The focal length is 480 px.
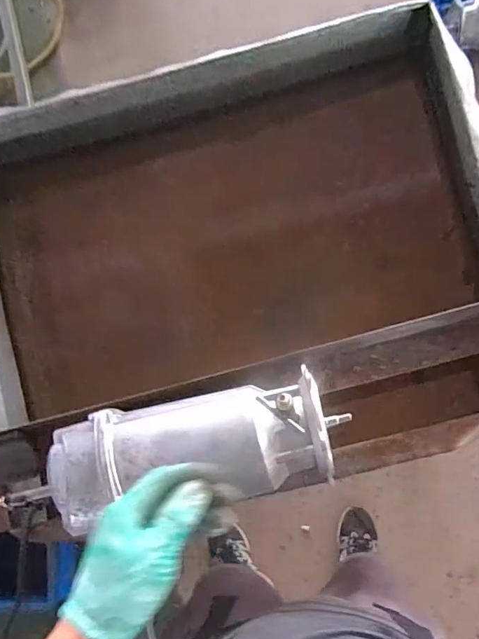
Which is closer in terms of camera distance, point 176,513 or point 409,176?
point 176,513

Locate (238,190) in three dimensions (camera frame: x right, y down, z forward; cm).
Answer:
(0.7, -19.0, 85.3)

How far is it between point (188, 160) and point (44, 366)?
0.389m

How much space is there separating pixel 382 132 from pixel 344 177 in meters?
0.082

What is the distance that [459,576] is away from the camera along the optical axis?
1.188 m

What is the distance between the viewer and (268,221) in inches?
34.01

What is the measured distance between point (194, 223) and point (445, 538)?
3.598ft

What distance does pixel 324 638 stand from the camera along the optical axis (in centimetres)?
37.0

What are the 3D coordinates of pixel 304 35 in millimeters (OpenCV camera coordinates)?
(101, -373, 776)

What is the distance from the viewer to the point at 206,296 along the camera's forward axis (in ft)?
2.797

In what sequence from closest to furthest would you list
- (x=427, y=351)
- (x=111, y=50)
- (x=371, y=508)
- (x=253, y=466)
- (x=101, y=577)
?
(x=101, y=577) → (x=253, y=466) → (x=427, y=351) → (x=371, y=508) → (x=111, y=50)

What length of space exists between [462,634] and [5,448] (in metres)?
1.286

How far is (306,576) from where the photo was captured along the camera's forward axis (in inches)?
48.47

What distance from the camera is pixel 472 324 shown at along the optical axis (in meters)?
0.579

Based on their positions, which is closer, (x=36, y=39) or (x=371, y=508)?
(x=371, y=508)

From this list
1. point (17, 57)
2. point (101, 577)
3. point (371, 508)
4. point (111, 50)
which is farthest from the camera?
point (111, 50)

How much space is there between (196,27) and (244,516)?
161.5cm

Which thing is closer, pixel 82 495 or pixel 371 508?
pixel 82 495

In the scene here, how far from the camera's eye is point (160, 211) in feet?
2.803

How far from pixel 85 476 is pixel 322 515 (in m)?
1.003

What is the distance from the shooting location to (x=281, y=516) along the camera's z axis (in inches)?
50.29

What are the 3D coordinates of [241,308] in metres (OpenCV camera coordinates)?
(0.010, -0.007, 0.854)

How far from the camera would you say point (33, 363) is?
2.591ft
